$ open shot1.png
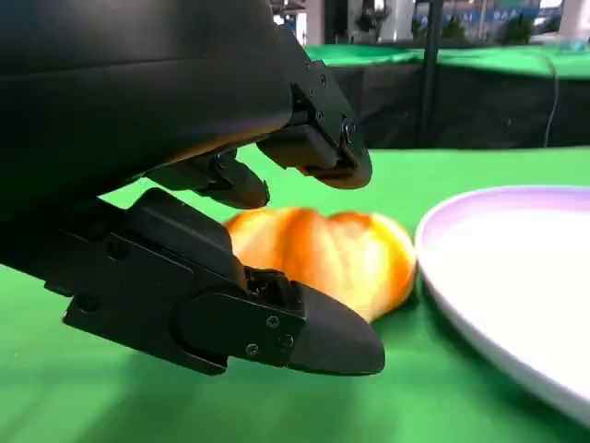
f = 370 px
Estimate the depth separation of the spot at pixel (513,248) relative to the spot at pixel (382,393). 79 millimeters
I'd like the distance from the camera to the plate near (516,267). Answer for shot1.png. 191 millimeters
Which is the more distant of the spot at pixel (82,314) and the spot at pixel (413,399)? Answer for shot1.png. The spot at pixel (413,399)
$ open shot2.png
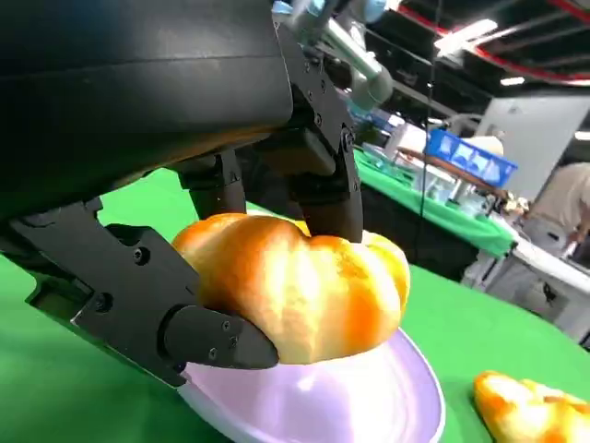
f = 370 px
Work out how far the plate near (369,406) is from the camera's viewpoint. 213 millimeters
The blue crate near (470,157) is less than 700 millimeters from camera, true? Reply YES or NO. NO
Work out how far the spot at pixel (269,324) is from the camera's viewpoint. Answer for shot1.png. 85 millimeters
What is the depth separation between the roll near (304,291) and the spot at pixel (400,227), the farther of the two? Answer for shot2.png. 770 millimeters
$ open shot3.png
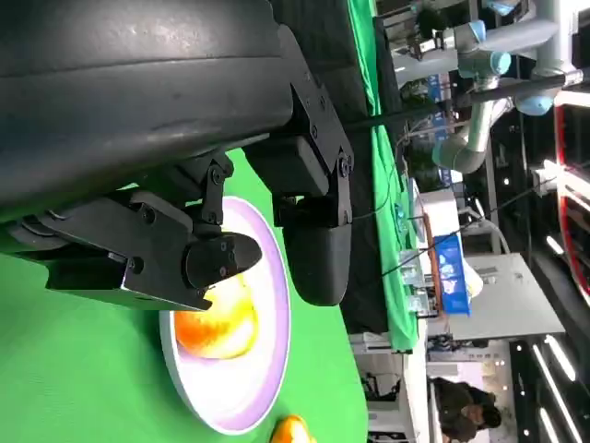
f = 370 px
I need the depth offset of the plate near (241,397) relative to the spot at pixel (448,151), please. -1227 millimeters
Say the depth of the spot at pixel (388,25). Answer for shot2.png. 5105 millimeters
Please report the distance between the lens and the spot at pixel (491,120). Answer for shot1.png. 715 millimeters
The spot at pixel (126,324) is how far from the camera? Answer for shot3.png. 223 millimeters
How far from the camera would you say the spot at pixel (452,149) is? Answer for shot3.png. 1526 millimeters
